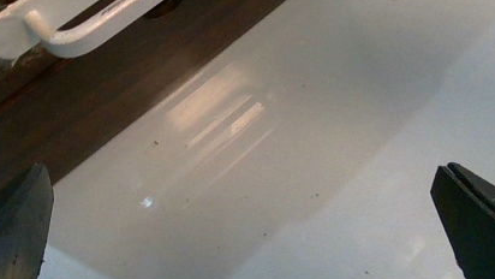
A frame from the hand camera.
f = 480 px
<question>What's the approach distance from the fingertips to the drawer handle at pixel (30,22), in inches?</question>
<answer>4.8 inches</answer>
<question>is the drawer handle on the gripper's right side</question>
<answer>no</answer>
